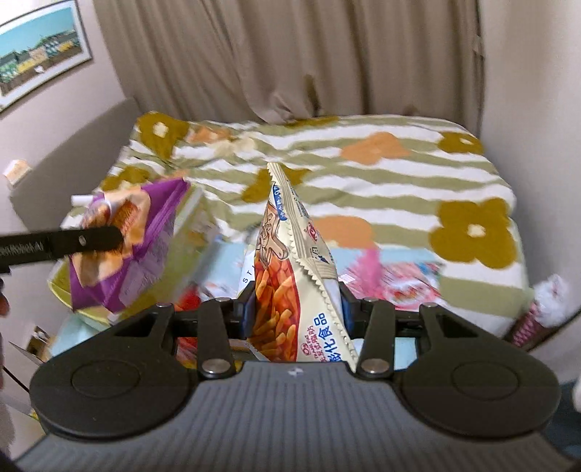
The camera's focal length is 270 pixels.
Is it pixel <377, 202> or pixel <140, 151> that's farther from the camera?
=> Pixel <140, 151> lies farther out.
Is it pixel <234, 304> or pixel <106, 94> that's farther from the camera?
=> Pixel <106, 94> lies farther out.
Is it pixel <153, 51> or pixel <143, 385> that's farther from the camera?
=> Pixel <153, 51> lies farther out.
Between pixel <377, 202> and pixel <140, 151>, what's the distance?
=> I'd say 1.24 meters.
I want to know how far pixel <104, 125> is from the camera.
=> Roughly 1.26 meters.
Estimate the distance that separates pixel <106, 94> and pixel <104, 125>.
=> Estimated: 0.29 meters.
